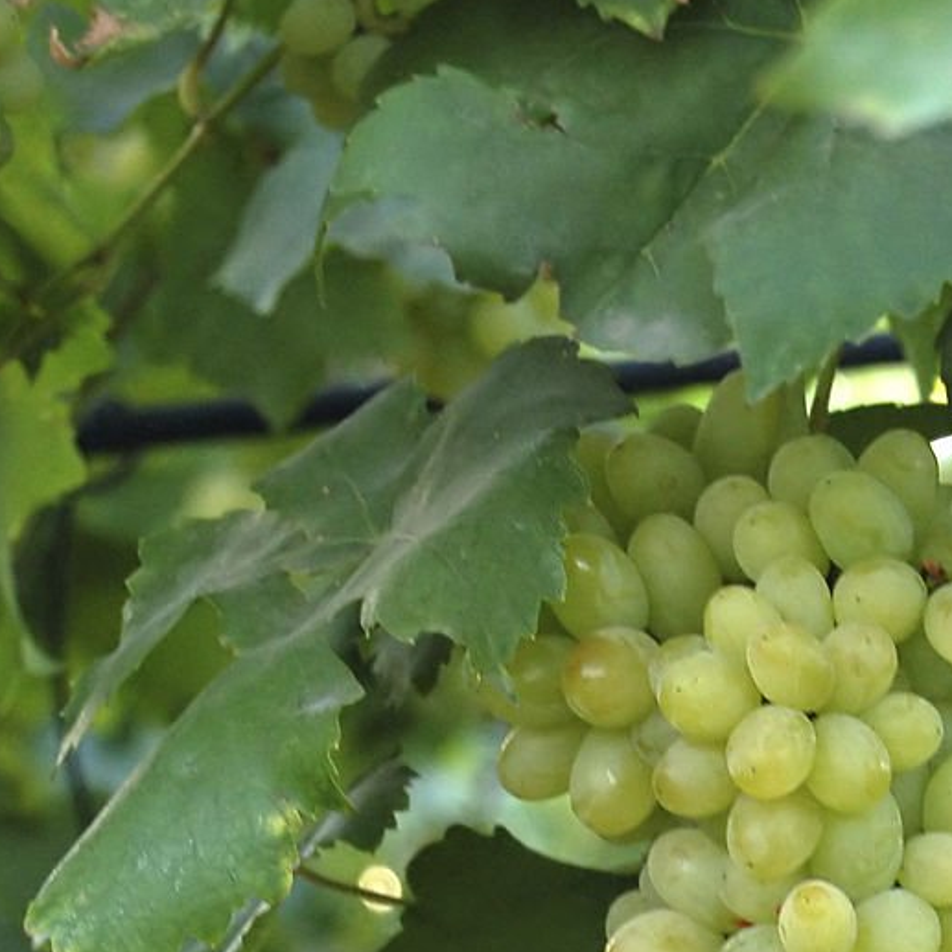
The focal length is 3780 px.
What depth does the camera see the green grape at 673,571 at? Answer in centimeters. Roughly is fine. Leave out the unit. 66
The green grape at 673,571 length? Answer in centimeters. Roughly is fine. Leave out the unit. 2
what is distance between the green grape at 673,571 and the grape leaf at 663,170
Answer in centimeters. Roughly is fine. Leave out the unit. 7
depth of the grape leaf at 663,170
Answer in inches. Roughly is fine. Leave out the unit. 26
